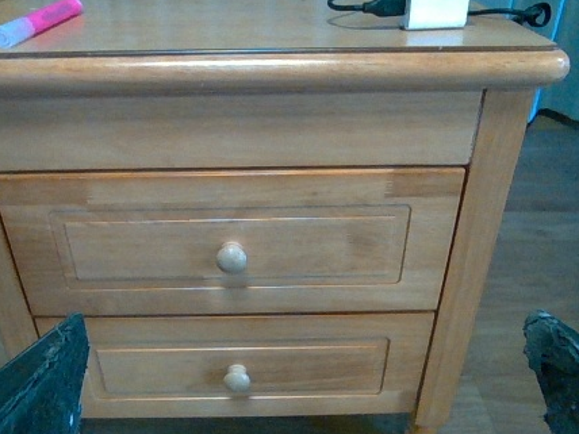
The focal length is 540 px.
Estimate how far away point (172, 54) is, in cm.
36.6
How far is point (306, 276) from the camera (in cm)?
46.9
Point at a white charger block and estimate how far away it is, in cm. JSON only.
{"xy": [438, 0], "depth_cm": 40.6}
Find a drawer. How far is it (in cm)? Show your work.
Location: (345, 239)
Edge pixels: (11, 245), (449, 239)
Size in pixels = √((449 − 11)² + (245 − 239)²) = 438 px
True size ≈ 36.7 cm
Distance from the camera = focal length × true size ÷ size in pixels = 540 × 36.7 ÷ 438 = 45.2 cm
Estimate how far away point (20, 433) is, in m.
0.08
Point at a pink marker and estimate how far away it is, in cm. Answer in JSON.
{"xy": [8, 34], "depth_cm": 37.2}
